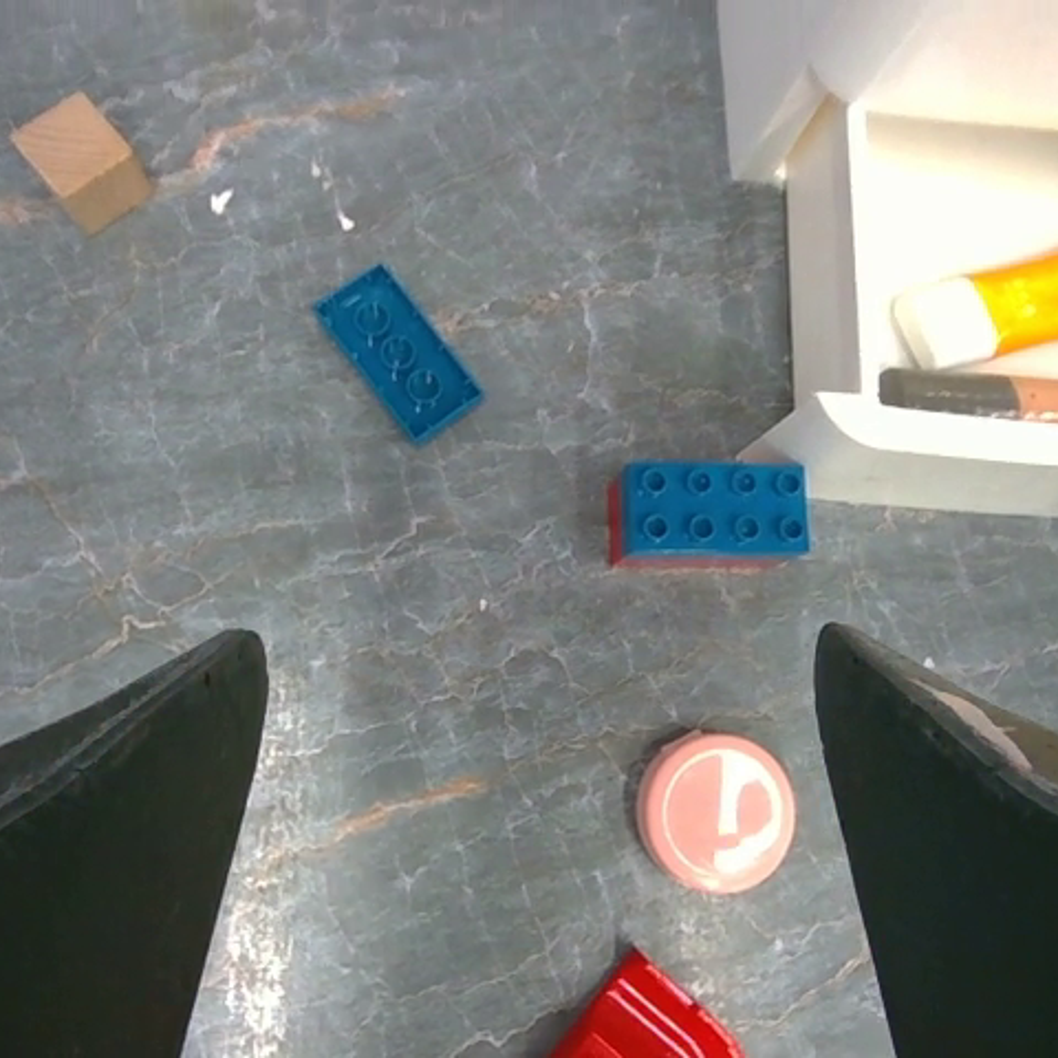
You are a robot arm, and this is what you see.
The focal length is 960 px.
Q1. In a mirrored copy of this image, which would be further right, the pink disc @ (717, 792) or the blue brick @ (400, 353)? Answer in JSON.
A1. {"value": "the blue brick"}

Q2. Horizontally speaking, is the wooden cube @ (89, 166) between the pink disc @ (717, 792) and the right edge of the image? Answer in JSON.
A2. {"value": "no"}

Q3. In a per-half count of items, which half's total, left or right, does the wooden cube @ (89, 166) not add to? Answer in JSON.
A3. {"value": "right"}

